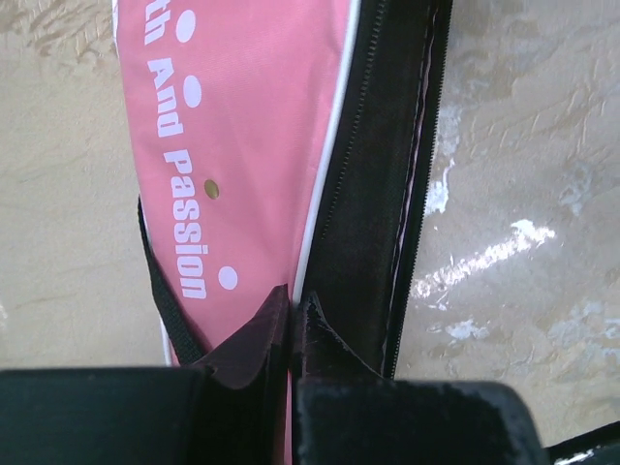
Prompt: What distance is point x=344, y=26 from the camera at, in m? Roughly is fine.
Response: 0.12 m or so.

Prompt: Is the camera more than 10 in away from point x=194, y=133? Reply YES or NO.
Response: NO

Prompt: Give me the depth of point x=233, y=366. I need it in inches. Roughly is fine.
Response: About 3 in.

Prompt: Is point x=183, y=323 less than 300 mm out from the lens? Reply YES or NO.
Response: YES

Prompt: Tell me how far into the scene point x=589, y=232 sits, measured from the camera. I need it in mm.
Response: Approximately 182 mm.

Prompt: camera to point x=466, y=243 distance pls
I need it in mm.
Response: The depth is 188 mm.

